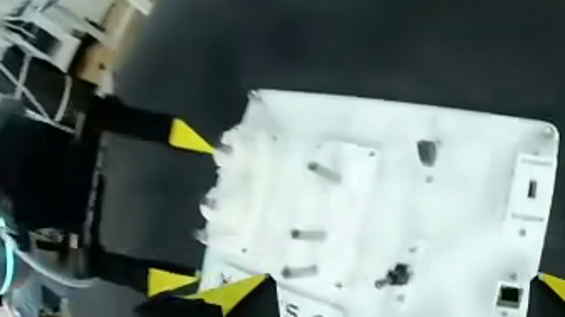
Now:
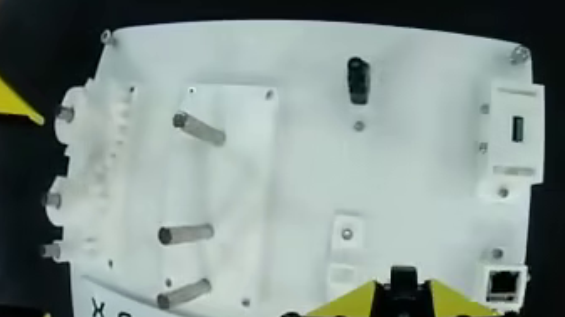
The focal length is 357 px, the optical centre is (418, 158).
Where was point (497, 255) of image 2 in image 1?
[512, 276]
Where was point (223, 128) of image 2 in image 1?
[340, 172]
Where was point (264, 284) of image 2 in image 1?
[353, 275]
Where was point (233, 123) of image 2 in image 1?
[347, 170]
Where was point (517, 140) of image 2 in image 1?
[531, 196]
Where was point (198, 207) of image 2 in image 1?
[318, 220]
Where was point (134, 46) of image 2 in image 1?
[275, 105]
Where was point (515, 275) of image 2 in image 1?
[519, 290]
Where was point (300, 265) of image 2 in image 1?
[380, 266]
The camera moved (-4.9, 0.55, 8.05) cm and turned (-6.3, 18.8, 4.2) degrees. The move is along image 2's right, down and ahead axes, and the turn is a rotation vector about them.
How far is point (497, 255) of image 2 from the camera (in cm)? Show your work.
Same point in image 1: (512, 276)
Lens distortion: too large to triangulate
Estimated depth ~ 17.1 cm
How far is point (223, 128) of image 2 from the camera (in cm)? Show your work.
Same point in image 1: (340, 172)
Lens distortion: too large to triangulate
Estimated depth ~ 16.8 cm
